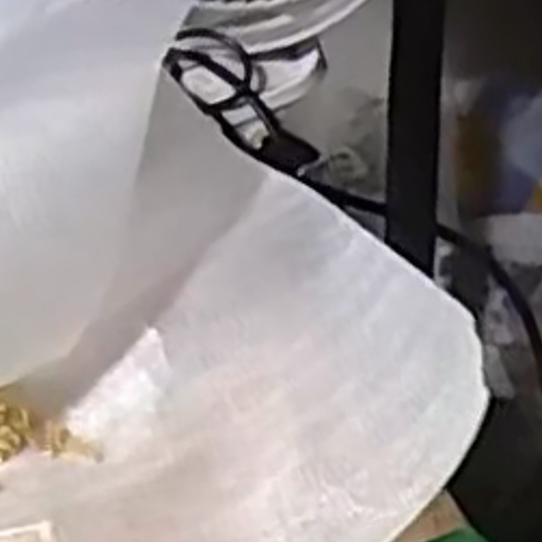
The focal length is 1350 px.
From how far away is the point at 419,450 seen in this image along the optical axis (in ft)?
1.07

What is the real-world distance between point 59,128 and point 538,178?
1111 mm

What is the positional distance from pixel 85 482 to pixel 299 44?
0.880 feet

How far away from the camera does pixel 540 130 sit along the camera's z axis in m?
1.39

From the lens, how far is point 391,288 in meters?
0.37

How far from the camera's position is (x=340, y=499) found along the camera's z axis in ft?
1.08

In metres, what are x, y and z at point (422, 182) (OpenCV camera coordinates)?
(0.143, -0.083, 1.305)

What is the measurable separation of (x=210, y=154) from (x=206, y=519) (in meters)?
0.14

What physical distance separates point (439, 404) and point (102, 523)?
9.1 centimetres

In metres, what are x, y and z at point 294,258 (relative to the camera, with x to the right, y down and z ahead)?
(0.007, -0.004, 0.395)

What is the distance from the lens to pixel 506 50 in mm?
1429

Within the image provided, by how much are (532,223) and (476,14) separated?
227 mm

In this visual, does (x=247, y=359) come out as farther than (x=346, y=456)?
Yes

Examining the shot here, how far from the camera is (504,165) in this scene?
4.520 ft

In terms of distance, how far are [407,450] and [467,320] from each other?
0.04m

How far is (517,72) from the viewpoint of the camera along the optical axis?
145.3 cm

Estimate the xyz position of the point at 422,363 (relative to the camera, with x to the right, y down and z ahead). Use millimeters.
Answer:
(38, 24, 342)

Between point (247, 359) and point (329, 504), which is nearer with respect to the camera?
point (329, 504)

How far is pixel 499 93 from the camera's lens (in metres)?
1.46

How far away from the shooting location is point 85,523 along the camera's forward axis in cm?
33.9
